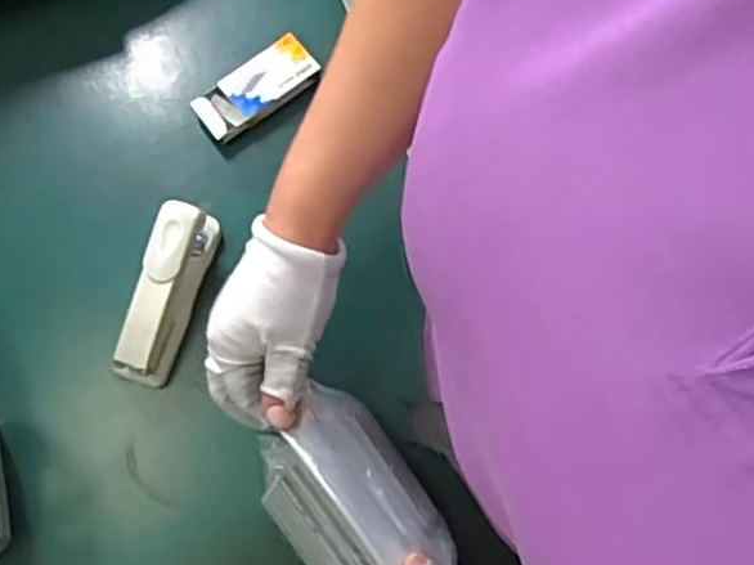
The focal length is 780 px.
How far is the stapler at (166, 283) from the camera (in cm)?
52.1
